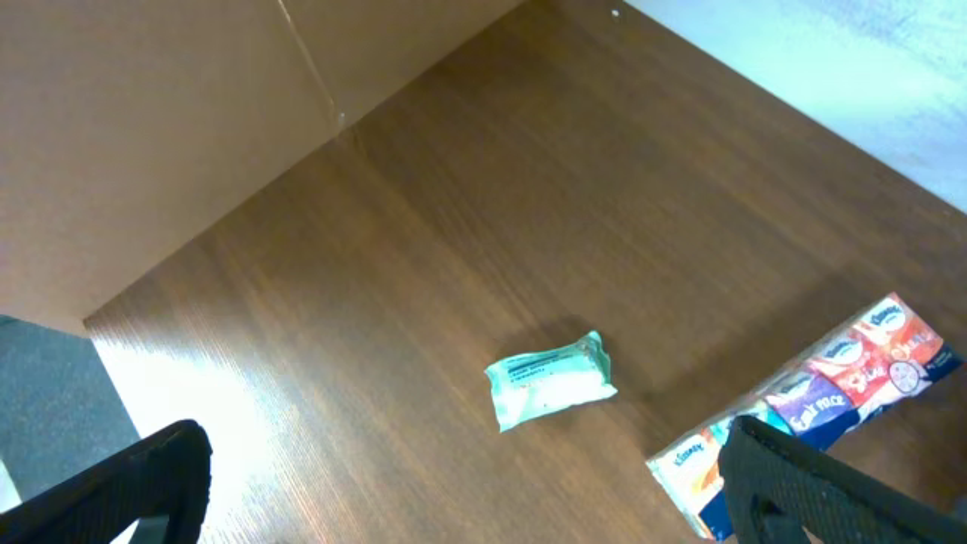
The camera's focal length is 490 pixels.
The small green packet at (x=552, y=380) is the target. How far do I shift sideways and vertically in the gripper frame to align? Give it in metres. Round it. Right by 0.06 m and down by 0.21 m.
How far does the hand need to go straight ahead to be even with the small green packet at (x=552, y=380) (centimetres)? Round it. 29 cm.
